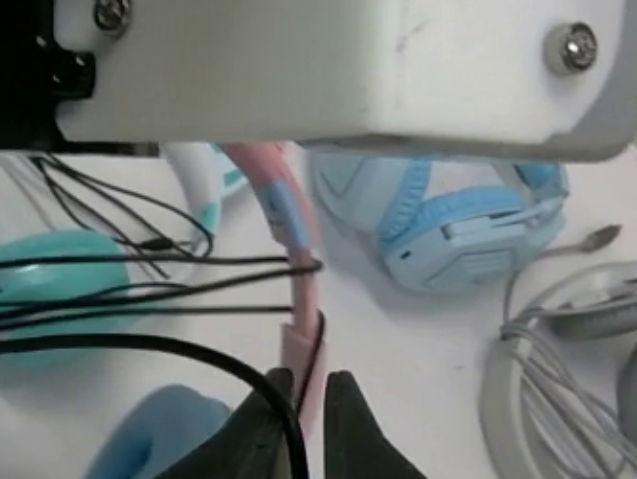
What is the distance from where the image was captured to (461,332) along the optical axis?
1.865 feet

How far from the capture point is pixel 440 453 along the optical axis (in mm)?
523

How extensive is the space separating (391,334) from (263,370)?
0.10m

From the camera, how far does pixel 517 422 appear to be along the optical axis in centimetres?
50.8

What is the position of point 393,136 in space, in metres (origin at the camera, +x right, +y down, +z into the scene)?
(0.008, -0.011, 0.079)

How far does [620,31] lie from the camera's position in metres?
0.09

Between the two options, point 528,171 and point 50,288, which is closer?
point 50,288

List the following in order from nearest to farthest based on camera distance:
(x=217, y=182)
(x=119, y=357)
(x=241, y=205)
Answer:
(x=119, y=357), (x=217, y=182), (x=241, y=205)

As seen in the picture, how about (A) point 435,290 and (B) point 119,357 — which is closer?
(B) point 119,357

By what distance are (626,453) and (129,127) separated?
0.58m

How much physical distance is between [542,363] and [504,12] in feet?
1.72

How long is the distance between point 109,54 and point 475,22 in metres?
0.05

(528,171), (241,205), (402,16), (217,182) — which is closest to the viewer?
(402,16)

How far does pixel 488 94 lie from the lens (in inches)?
3.14

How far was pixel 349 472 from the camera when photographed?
87 mm

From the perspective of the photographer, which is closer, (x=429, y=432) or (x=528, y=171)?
(x=429, y=432)

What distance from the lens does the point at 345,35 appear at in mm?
77

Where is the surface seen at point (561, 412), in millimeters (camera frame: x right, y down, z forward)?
(188, 134, 570)

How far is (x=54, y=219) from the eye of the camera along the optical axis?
1.488 feet

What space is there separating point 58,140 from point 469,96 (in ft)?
0.20

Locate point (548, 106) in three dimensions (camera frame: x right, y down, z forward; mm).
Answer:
(25, -15, 83)

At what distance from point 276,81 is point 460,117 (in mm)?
21

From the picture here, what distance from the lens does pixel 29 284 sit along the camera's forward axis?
1.181ft
